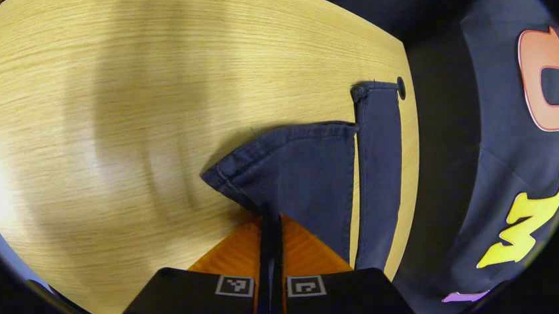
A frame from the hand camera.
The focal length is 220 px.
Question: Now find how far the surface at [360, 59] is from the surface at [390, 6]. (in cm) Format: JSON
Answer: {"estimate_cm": 39.1}

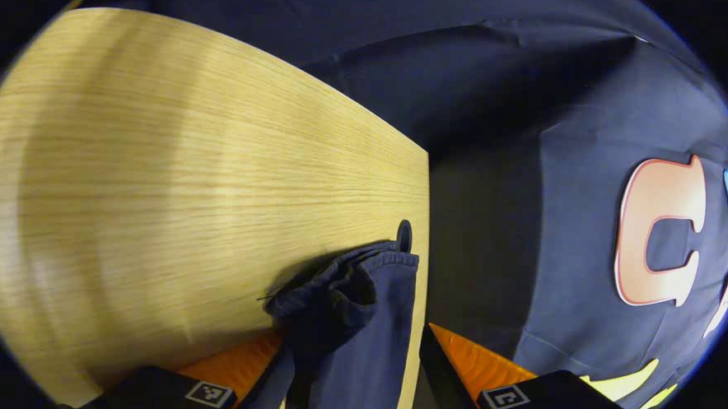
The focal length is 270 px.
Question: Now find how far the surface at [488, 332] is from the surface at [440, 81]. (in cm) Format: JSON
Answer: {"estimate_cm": 47.8}

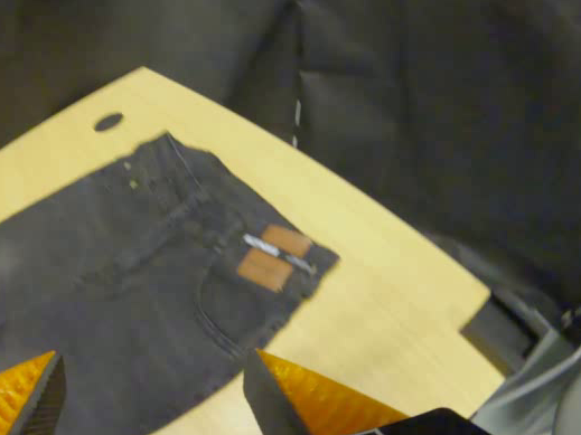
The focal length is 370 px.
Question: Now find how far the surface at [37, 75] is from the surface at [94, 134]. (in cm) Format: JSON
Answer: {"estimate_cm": 18.5}

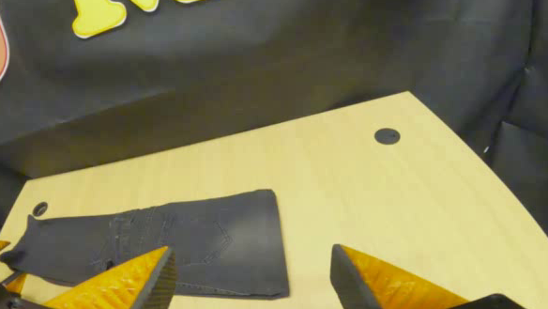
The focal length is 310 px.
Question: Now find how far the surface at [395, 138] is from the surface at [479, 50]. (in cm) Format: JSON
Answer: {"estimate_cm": 39.9}

